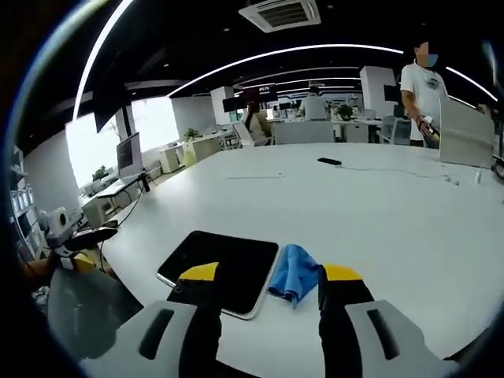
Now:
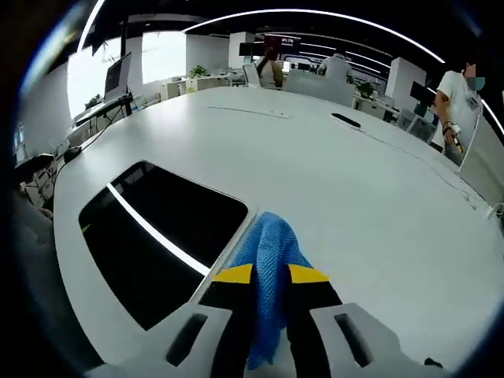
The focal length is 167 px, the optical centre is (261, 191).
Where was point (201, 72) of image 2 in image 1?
[194, 135]
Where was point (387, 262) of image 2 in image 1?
[362, 252]
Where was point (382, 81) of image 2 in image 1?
[358, 94]
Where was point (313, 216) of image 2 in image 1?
[313, 240]
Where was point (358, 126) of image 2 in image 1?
[341, 164]
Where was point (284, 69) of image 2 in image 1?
[269, 117]
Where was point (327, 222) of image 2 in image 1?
[321, 241]
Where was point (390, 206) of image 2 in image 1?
[364, 220]
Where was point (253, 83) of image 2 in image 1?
[246, 139]
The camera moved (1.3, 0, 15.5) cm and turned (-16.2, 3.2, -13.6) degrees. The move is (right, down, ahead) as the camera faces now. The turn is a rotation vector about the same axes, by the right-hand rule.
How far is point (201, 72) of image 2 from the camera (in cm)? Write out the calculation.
In image 1: (194, 135)
Lens distortion: too large to triangulate
Depth by eye ≈ 344.0 cm
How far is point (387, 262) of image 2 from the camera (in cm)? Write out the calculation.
In image 1: (362, 252)
Lens distortion: too large to triangulate
Depth by eye ≈ 12.3 cm
